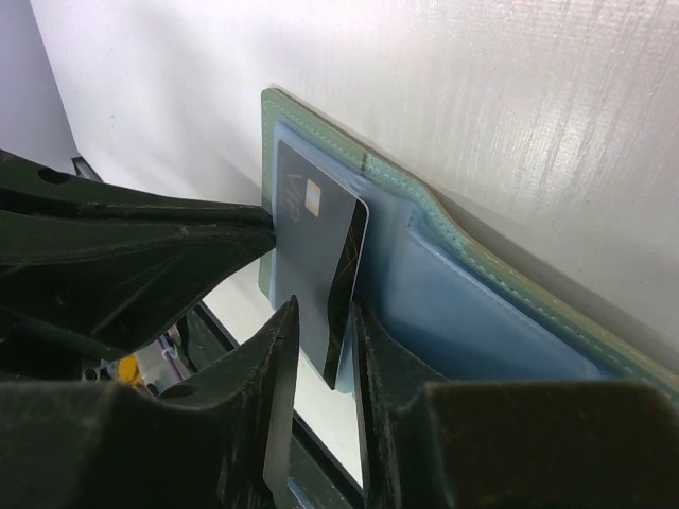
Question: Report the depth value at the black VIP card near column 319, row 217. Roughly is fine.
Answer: About 6 inches from the camera.

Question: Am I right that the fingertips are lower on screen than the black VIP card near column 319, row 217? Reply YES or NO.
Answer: YES.

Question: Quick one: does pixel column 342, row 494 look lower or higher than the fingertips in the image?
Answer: In the image, pixel column 342, row 494 appears lower than the fingertips.

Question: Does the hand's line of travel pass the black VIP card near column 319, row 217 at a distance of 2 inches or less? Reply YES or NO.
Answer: YES

